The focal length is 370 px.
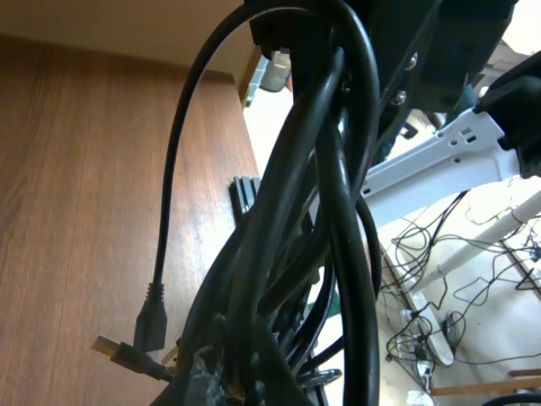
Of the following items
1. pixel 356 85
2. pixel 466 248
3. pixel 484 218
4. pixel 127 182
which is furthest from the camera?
pixel 484 218

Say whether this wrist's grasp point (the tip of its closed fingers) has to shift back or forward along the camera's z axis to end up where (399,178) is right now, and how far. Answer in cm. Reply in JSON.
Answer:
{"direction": "forward", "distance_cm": 27.7}

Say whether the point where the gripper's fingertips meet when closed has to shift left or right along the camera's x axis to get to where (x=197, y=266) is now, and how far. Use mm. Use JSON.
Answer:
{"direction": "left", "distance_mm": 98}

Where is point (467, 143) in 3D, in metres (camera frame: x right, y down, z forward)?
(0.177, -0.053, 0.342)

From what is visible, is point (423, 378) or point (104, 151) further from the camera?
point (423, 378)

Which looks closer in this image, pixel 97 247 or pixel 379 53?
pixel 379 53

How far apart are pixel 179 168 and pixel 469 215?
1.849m

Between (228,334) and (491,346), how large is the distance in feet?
6.840

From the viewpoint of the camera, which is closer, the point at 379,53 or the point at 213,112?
the point at 379,53

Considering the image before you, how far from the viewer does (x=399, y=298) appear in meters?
1.810

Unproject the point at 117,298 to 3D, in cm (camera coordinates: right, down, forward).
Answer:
(-19.5, 12.2, 45.3)

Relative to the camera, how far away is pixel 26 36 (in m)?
0.702

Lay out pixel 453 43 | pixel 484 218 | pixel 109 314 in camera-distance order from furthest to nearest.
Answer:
pixel 484 218 > pixel 109 314 > pixel 453 43

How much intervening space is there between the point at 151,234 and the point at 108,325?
145mm

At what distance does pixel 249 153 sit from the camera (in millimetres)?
726

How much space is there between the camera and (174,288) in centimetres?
49.2

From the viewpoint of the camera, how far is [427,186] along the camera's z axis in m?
0.363

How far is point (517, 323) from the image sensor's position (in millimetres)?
1925

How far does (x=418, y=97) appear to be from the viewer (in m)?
0.168

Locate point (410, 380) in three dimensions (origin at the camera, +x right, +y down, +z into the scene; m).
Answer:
(0.581, 0.740, 1.560)

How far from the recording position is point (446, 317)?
5.709 ft

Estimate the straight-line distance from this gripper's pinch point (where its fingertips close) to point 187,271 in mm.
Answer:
439

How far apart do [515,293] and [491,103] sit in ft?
6.977

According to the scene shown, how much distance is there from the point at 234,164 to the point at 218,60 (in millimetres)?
312

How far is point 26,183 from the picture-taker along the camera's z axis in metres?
0.504

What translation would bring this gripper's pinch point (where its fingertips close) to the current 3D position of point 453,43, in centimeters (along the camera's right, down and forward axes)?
(8.0, -9.6, 5.4)
